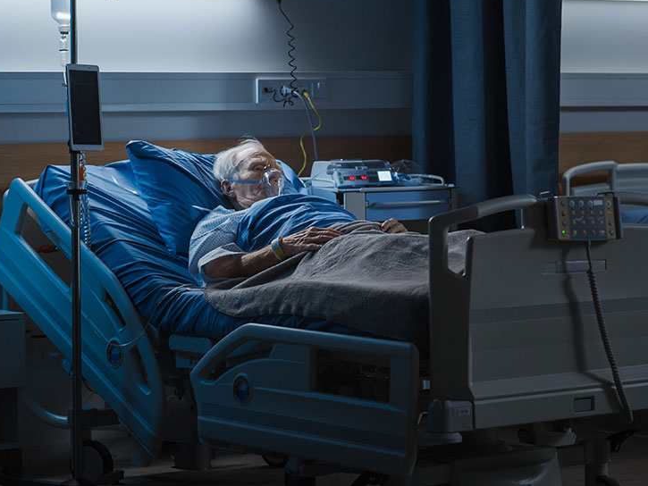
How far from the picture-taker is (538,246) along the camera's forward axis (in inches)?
98.2

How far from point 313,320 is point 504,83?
2287 mm

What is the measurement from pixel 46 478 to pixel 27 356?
1.49 ft

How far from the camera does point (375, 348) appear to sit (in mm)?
2426

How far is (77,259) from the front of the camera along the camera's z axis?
3085 millimetres

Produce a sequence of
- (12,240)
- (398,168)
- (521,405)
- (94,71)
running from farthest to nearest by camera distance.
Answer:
(398,168)
(12,240)
(94,71)
(521,405)

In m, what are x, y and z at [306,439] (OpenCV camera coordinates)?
(-0.04, 0.44, 2.57)

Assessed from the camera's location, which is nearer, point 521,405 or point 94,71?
point 521,405

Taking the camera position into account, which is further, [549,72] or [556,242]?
[549,72]

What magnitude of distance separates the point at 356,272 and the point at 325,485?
120 centimetres

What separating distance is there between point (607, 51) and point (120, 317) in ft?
10.0

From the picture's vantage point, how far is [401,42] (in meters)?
4.96

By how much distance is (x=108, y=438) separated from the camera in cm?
430

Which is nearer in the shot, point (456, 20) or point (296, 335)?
point (296, 335)

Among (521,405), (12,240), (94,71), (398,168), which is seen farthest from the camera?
(398,168)

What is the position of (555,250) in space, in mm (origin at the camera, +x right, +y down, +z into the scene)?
(508, 17, 2519)

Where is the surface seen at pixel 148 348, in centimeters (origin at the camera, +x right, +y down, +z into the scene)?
(-48, 29, 319)

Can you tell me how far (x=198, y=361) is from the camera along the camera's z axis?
3037 mm

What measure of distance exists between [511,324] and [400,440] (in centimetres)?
35

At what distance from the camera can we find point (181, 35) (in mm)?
4505

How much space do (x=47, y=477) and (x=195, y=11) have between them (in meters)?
1.86

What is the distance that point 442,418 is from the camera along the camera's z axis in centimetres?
234

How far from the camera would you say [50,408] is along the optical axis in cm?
427
